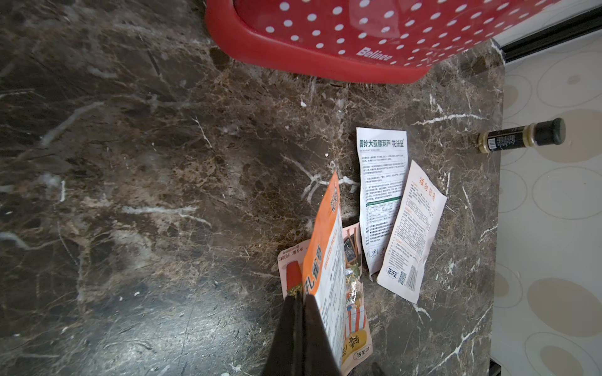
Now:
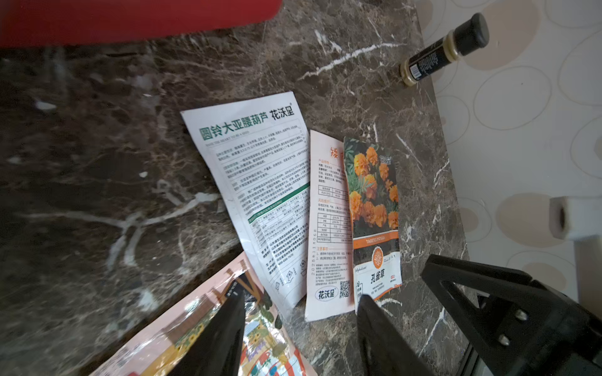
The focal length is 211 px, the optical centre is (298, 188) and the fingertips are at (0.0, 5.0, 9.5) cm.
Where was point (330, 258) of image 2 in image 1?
[401, 250]
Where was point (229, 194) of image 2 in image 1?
[362, 184]
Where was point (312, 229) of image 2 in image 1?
[396, 225]
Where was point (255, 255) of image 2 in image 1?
[363, 228]
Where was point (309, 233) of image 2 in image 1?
[393, 229]
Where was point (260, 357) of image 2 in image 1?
[346, 294]
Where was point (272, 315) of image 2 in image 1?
[359, 271]
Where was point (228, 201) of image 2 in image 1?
[361, 188]
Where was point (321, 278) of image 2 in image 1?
[392, 260]
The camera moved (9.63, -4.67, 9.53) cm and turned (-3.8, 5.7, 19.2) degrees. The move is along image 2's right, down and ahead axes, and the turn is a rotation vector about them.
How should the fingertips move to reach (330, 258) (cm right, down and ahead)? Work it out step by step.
In image 1: (401, 250)
Lens distortion: small
Corrected for the turn = (401, 250) rotated by (3.8, -5.7, -19.2) degrees = (387, 201)
Disparity in x = 387 − 330 = 57 px
Pixels from centre = 387 − 298 = 89 px
Depth = (focal length × move right − pixels from centre × move ahead) / disparity = (211 × 9.63 − 89 × 9.53) / 57 = (2031.93 − 848.17) / 57 = 1183.76 / 57 = 20.8 cm
Right of the camera ≈ 3.2 cm
Down from the camera ≈ 6.4 cm
From the fingertips = (right, down, depth) − fingertips = (3.2, 6.4, 20.8) − (0.0, 5.0, 9.5) = (3.2, 1.4, 11.3) cm
Is that point where the fingertips would close? no
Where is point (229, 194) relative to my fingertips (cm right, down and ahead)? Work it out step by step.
In image 1: (362, 184)
Lens distortion: small
Corrected for the turn = (362, 184) rotated by (3.8, -5.7, -19.2) degrees = (333, 153)
Disparity in x = 333 − 229 = 104 px
Pixels from centre = 333 − 298 = 35 px
Depth = (focal length × move right − pixels from centre × move ahead) / disparity = (211 × 9.63 − 35 × 9.53) / 104 = (2031.93 − 333.55) / 104 = 1698.38 / 104 = 16.3 cm
Right of the camera = (x − centre x) × depth / focal length = (229 − 298) × 16.3 / 211 = -5.3 cm
Down from the camera = (y − centre y) × depth / focal length = (194 − 188) × 16.3 / 211 = 0.5 cm
From the fingertips = (right, down, depth) − fingertips = (-5.3, 0.5, 16.3) − (0.0, 5.0, 9.5) = (-5.3, -4.5, 6.8) cm
Is that point where the fingertips would close? no
